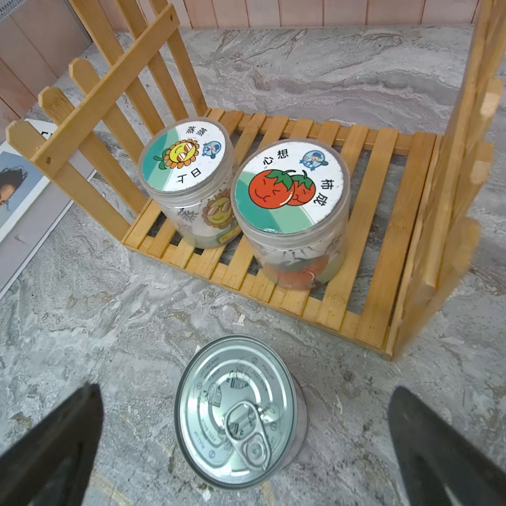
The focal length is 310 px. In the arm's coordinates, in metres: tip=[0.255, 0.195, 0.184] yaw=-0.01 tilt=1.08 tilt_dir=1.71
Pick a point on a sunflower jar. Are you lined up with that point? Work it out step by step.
Sunflower jar: pixel (184, 166)
Where the gripper would land if lowered vertically: (290, 424)
Error right in the image: about -0.070 m
Error up in the image: about 0.167 m
Image right, in the arm's axes = (cos(yaw), sin(yaw)) = (cos(-0.01), sin(-0.01)) = (1.000, -0.010)
Image up, in the arm's axes = (-sin(yaw), cos(yaw)) = (0.010, 1.000)
Move = error right * image right + error up * image up = -0.070 * (1.000, -0.010) + 0.167 * (0.010, 1.000) = (-0.068, 0.168) m
Target = tip + move = (0.255, 0.195) + (-0.068, 0.168) = (0.187, 0.363) m
Distance to move = sqrt((-0.068)^2 + 0.168^2) = 0.181 m
Lined up (within 0.02 m)? 0.181 >= 0.02, so no
